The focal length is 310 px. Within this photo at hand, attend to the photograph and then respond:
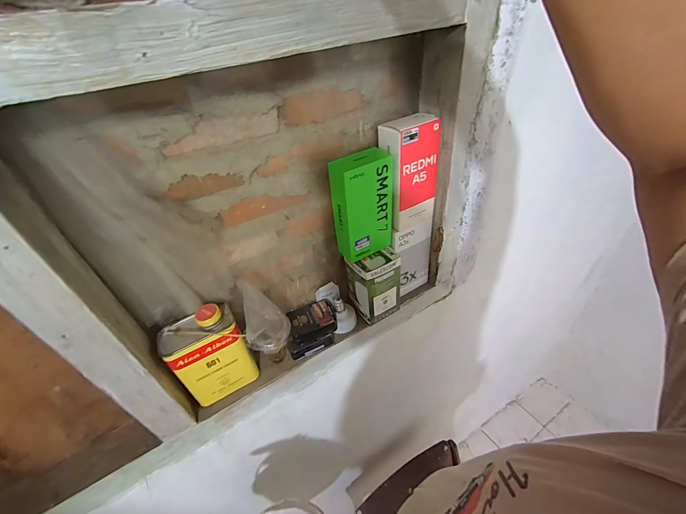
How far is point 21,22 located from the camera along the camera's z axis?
0.731ft

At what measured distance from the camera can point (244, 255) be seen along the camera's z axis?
56.5cm

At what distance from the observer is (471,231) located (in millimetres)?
681

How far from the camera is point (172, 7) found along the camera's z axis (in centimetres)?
25.8

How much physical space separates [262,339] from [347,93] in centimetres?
43.4

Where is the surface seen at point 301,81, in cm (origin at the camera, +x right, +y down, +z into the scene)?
(-6.7, -28.9, 50.9)

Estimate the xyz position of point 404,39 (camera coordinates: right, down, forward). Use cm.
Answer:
(9.8, -34.6, 49.1)

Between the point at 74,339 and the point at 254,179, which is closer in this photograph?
the point at 74,339

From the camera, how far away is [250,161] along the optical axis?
1.543 ft

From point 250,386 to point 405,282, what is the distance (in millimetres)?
385

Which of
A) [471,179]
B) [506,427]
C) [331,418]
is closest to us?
[471,179]

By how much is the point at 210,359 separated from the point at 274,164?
337 millimetres

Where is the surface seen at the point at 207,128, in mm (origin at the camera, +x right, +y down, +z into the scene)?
(-190, -180, 434)

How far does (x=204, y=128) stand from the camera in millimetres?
433

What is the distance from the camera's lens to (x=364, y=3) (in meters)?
0.34

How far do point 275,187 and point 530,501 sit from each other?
0.50 m

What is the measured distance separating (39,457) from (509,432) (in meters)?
2.23

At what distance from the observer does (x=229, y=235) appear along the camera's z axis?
0.53m

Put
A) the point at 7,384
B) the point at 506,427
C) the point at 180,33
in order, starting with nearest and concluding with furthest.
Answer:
the point at 180,33
the point at 7,384
the point at 506,427

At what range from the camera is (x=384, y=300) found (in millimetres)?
640

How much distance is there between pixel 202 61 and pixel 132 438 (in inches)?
24.52

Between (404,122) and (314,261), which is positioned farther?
(314,261)
